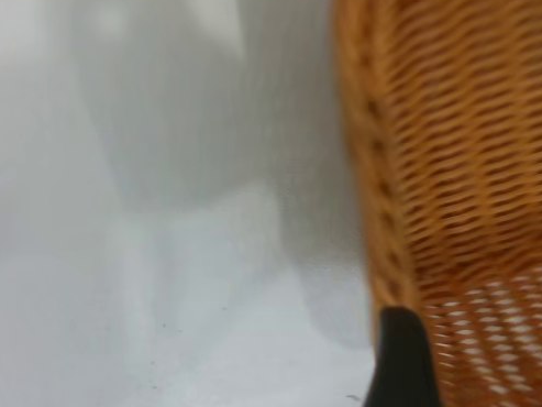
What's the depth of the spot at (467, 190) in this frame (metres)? 0.285 metres
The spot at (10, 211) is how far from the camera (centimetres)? 27.2 centimetres
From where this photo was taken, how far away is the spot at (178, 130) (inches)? 10.8 inches
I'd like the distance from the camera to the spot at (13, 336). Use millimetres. 291 millimetres
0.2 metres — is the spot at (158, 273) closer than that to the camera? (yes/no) No
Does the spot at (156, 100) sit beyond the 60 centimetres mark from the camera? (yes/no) No
